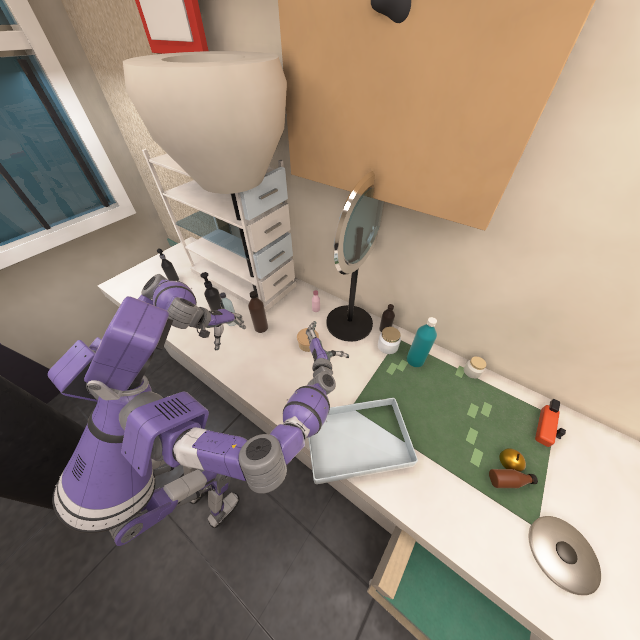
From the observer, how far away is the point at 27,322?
1.848m

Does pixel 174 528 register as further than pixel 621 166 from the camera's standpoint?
Yes

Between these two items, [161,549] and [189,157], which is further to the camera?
[161,549]

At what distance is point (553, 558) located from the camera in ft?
2.664

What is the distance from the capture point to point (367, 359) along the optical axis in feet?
4.270

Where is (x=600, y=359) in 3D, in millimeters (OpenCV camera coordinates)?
(958, 135, 953)

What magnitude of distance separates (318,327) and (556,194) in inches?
39.88

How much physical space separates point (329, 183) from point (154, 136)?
1.885ft

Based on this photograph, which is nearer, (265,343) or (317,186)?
(317,186)

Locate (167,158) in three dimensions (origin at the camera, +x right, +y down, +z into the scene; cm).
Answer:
(-70.1, -74.2, 128.2)

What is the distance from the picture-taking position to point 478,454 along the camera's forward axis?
1.012 metres

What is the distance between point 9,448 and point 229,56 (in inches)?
63.88

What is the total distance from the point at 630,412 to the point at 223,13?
2043mm

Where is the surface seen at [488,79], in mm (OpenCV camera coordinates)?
(383, -546, 634)

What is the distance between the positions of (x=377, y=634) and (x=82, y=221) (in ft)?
8.947

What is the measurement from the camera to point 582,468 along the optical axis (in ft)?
3.238

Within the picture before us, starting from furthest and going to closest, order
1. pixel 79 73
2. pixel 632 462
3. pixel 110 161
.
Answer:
pixel 110 161
pixel 79 73
pixel 632 462

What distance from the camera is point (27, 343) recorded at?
189.7 cm

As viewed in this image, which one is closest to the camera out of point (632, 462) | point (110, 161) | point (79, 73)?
point (632, 462)

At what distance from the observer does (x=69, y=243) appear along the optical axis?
6.062ft

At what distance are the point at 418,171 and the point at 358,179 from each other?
212 millimetres

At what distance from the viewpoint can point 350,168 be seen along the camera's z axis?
96.1cm

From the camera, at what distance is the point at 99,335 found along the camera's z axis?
2265mm
